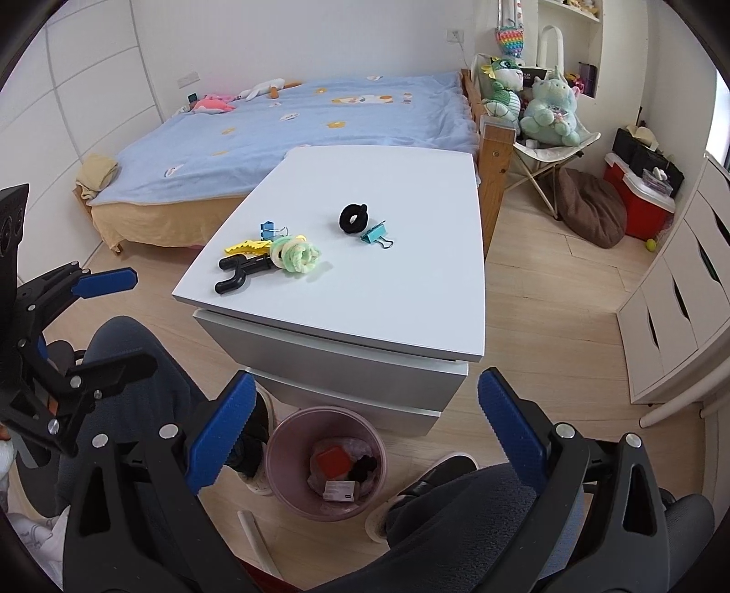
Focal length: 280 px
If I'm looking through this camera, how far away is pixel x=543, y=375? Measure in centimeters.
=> Roughly 64.1 centimeters.
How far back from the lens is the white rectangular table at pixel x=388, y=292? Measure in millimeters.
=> Estimated at 257 millimeters.
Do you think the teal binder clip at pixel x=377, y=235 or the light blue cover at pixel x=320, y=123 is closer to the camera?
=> The closer one is the teal binder clip.
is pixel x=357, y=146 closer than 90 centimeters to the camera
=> Yes.
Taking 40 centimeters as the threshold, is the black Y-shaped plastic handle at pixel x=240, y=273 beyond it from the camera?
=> No.
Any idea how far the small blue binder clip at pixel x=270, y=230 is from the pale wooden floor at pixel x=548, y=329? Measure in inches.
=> Roughly 31.8 inches.
